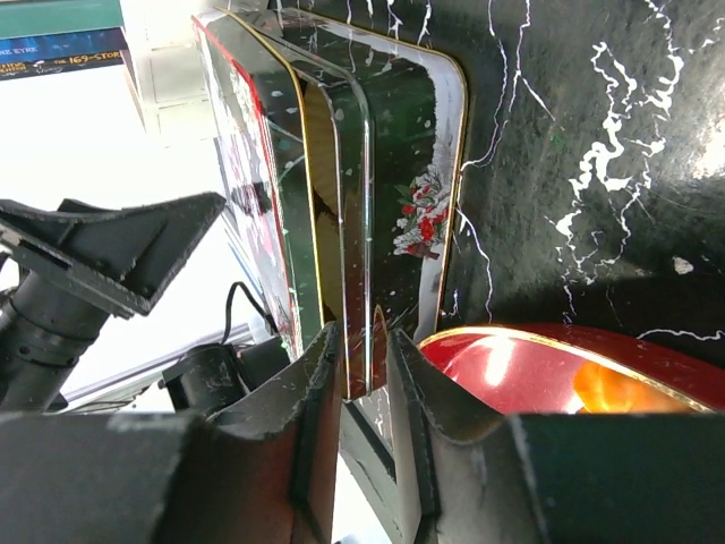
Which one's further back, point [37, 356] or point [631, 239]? Point [37, 356], I'd say.
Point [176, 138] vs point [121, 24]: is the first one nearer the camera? No
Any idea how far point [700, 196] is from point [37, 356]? Straight line: 355 millimeters.
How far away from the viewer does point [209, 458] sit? Around 43 millimeters.
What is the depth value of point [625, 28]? It's roughly 108 millimeters from the lens.
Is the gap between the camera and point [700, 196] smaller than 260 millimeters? Yes
